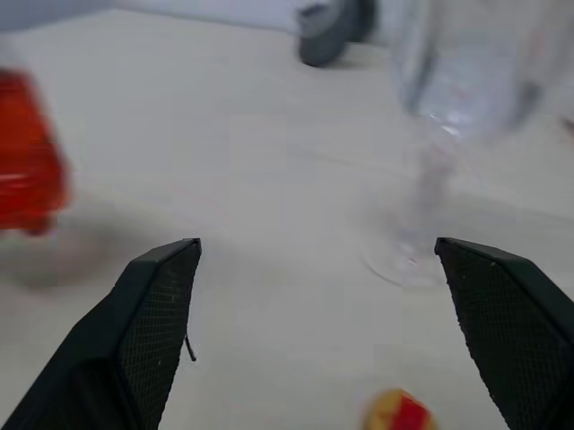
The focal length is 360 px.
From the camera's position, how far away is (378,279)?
23.9cm

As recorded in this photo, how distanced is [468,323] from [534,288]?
0.02 meters

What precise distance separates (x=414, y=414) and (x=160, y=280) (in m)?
0.13

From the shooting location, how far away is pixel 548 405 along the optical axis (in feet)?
0.20

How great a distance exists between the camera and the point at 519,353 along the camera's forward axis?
0.226 feet

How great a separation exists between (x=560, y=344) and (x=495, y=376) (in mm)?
20

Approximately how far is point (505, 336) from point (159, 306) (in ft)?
0.23

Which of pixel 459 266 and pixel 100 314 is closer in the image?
pixel 100 314

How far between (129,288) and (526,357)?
0.254ft

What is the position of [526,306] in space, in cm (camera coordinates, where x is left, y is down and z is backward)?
(-4.7, 1.8, -6.7)

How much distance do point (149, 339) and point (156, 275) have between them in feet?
0.04

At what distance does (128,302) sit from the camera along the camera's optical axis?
6.5 cm

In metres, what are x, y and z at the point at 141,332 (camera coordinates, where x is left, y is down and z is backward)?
(0.026, 0.021, -0.064)

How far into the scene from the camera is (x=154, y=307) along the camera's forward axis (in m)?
0.07

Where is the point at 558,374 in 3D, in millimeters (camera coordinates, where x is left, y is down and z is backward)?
(-48, 28, -61)

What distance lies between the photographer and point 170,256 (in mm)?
82

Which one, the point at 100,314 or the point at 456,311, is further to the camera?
the point at 456,311

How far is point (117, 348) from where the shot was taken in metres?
0.06

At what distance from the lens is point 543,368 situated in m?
0.06

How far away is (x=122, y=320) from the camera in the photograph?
0.200 ft

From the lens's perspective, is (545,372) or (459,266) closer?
(545,372)
